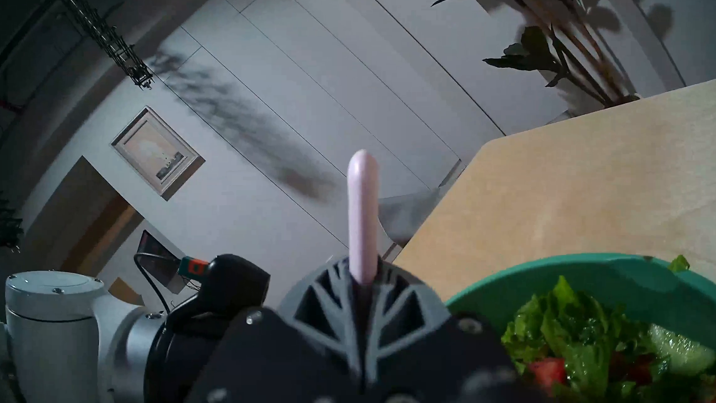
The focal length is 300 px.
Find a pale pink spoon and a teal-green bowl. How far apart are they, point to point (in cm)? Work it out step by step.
Pale pink spoon: at (360, 211), depth ≈ 9.5 cm
Teal-green bowl: at (616, 268), depth ≈ 12.4 cm
Difference across the image ≈ 12.2 cm
Depth difference = 12.4 - 9.5 = 2.9 cm
Distance = sqrt(difference across the image^2 + depth difference^2) = sqrt(12.2^2 + 2.9^2) = 12.5 cm
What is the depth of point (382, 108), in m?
2.461
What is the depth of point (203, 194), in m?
2.125
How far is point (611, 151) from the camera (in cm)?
28.3
